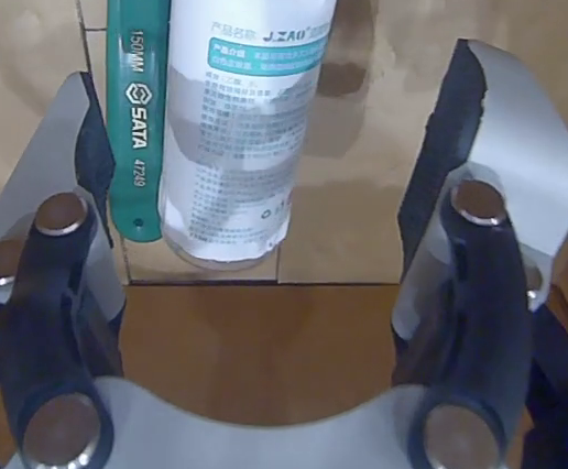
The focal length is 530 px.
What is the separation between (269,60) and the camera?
0.368 ft

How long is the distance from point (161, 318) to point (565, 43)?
166mm

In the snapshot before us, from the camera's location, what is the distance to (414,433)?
0.216ft

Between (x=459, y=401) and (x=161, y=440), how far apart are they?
3.4 cm

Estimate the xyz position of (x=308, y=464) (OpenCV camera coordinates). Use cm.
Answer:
(0.2, 2.4, 6.5)

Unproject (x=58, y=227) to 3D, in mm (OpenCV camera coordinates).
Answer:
(-36, -1, 86)

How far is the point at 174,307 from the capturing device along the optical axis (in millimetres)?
211

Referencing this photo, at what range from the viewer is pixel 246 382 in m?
0.191

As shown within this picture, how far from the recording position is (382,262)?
21.0 centimetres

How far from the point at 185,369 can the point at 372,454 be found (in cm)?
13.7

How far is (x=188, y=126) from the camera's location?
0.129 m

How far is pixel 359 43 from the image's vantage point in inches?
5.81

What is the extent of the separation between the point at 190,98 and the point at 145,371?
107 mm

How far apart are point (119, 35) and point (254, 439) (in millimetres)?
102

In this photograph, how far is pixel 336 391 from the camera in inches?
7.56

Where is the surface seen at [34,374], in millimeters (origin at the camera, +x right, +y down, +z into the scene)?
(-31, 17, 71)

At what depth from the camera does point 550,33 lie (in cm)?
14.5
